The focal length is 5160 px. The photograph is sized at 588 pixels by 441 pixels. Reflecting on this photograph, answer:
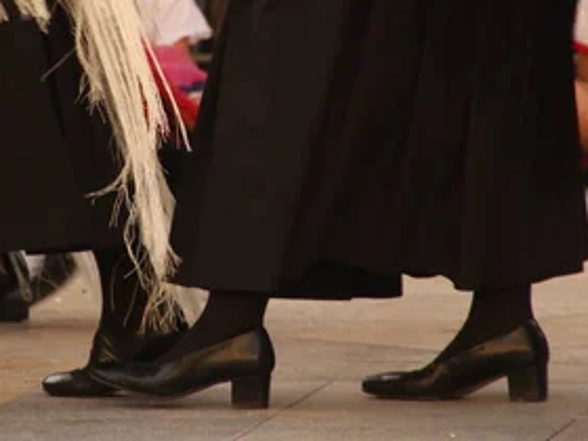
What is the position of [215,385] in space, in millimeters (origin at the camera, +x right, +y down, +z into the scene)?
(-145, 303, 9502)

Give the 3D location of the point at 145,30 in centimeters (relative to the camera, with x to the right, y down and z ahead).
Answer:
(-27, -35, 952)

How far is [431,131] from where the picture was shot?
9303 millimetres

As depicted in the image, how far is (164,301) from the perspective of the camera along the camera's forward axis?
981 centimetres

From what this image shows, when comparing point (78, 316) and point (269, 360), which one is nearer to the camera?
point (269, 360)

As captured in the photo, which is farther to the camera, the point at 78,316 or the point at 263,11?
the point at 78,316

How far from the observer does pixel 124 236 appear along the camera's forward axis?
31.1 ft

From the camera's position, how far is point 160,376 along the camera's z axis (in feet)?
30.6

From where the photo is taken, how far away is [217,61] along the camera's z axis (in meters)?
9.43

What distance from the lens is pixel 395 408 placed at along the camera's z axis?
945cm

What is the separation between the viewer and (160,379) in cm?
931

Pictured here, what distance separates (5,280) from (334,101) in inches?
105

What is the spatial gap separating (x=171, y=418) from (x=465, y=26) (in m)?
0.88

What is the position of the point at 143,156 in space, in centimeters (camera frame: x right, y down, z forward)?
(-27, -12, 939)

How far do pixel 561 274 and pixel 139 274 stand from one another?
2.57ft

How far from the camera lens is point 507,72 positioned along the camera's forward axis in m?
9.31

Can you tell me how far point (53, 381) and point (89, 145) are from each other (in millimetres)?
484

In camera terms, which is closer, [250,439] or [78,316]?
[250,439]

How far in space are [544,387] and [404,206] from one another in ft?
1.74

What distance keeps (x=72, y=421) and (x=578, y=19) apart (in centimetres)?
854

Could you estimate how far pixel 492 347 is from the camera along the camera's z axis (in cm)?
953
